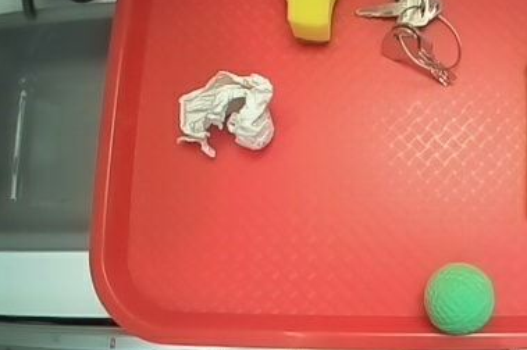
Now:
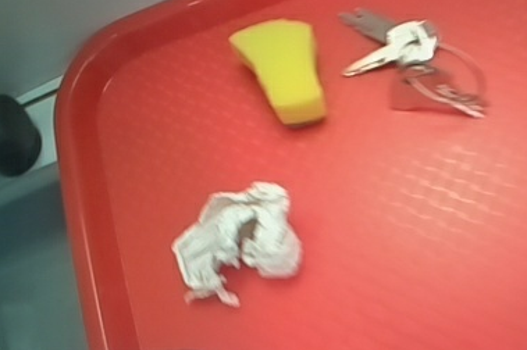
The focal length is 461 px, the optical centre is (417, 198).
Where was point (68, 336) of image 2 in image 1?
[84, 137]
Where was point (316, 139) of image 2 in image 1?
[315, 57]
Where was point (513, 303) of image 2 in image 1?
[411, 232]
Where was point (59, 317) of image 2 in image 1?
[81, 121]
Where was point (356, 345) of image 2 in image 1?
[287, 218]
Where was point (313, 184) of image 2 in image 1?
[300, 89]
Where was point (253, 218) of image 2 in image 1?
[243, 99]
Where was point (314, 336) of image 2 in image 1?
[260, 201]
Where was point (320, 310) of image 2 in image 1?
[271, 184]
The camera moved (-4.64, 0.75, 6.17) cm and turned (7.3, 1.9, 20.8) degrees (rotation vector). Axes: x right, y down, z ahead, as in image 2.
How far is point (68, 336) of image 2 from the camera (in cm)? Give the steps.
Same point in image 1: (84, 137)
Lens distortion: too large to triangulate
Depth ≈ 23.2 cm
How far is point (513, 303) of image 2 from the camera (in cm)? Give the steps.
Same point in image 1: (411, 232)
Lens distortion: small
Corrected for the turn = (411, 232) rotated by (-7.3, -1.9, -20.8) degrees = (419, 293)
Shift in x = 419 - 513 = -94 px
Pixels from centre = 419 - 417 = 2 px
Depth = (focal length × move right - pixels from centre × move ahead) / shift = (461 × (-4.64) - 2 × 6.17) / (-94) = (-2139.04 - 12.34) / (-94) = -2151.38 / (-94) = 22.9 cm
